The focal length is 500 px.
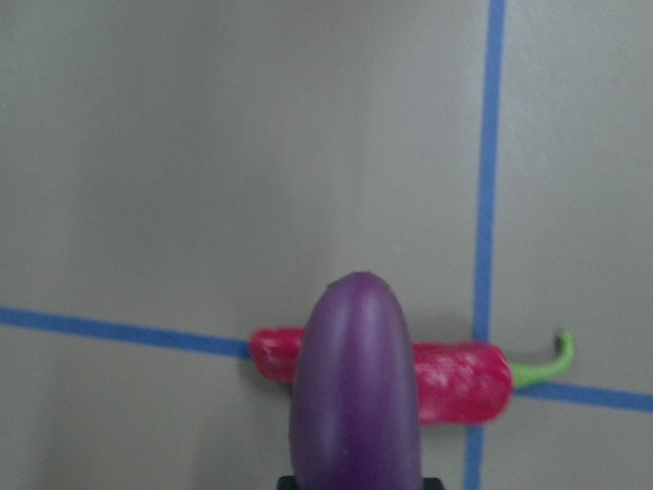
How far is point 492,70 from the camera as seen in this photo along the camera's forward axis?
1.024ft

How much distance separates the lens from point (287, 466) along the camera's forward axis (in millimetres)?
284

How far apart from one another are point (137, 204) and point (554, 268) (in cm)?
25.7

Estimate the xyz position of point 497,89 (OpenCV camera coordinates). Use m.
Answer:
(0.079, -0.097, 0.310)

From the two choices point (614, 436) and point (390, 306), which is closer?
point (390, 306)

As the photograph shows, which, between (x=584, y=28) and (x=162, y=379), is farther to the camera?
(x=584, y=28)

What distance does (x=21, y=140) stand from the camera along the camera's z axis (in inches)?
12.47

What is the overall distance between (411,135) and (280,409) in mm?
181

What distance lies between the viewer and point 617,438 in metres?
0.283

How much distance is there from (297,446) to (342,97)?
21.5 cm

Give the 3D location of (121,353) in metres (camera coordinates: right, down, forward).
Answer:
(-0.148, 0.065, 0.295)

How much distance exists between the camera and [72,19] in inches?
12.86

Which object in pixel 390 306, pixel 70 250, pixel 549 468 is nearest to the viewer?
pixel 390 306

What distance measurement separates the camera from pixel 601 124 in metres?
0.305

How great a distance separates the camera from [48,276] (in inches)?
11.96

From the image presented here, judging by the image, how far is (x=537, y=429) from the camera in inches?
11.21

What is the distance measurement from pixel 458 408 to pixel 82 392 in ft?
0.719

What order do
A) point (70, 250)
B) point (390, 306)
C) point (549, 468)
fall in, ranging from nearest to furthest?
point (390, 306)
point (549, 468)
point (70, 250)

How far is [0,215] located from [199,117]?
139 millimetres

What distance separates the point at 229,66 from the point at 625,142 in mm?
252

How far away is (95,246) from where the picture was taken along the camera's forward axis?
1.004 feet

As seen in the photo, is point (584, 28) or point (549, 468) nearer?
point (549, 468)

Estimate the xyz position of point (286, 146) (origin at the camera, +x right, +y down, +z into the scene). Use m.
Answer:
(-0.052, -0.061, 0.309)
